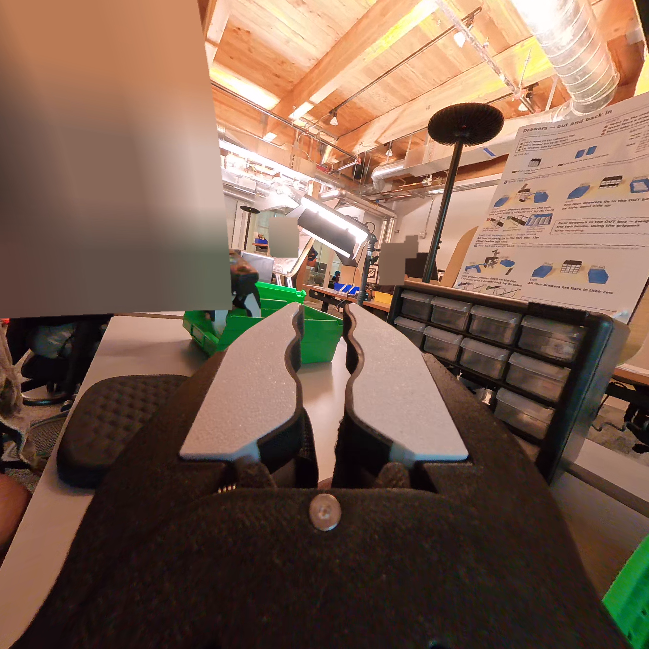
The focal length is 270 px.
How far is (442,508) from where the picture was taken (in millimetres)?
51

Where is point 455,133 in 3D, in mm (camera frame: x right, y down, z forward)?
(788, -1153, 1643)

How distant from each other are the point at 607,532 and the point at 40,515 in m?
0.507

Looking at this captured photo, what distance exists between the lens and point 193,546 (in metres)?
0.045

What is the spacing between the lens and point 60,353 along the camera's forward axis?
2.965 feet

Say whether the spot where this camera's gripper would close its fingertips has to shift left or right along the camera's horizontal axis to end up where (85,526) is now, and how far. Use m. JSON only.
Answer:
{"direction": "left", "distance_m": 0.044}

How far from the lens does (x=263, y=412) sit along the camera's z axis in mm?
73

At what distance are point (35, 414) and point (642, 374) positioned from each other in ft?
8.619

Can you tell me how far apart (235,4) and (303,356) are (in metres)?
4.148

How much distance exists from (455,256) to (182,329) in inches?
26.35

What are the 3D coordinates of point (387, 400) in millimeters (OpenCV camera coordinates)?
(18, 22, 77)

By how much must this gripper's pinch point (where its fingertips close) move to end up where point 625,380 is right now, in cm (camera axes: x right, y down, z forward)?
(141.2, 26.9, 113.2)

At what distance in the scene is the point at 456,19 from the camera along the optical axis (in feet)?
6.526

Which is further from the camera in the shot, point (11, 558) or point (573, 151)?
point (573, 151)

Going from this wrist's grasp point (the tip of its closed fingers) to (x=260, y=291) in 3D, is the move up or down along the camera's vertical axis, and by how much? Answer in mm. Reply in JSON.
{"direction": "up", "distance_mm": 103}

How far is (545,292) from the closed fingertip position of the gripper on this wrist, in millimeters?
510

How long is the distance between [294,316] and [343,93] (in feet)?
16.368

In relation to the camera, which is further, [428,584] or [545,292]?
[545,292]

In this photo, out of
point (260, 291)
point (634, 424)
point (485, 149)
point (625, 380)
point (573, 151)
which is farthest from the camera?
point (485, 149)

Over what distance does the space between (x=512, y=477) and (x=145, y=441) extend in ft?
0.277

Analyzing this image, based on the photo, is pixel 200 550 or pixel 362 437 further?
pixel 362 437

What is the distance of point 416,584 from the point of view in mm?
42

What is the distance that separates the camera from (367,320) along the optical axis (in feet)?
0.370

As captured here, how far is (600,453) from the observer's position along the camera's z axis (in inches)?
18.03

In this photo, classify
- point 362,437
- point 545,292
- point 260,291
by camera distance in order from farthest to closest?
point 260,291
point 545,292
point 362,437

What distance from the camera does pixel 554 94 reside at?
2.844 m

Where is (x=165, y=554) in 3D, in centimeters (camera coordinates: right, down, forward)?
(-2.6, 3.7, 4.4)
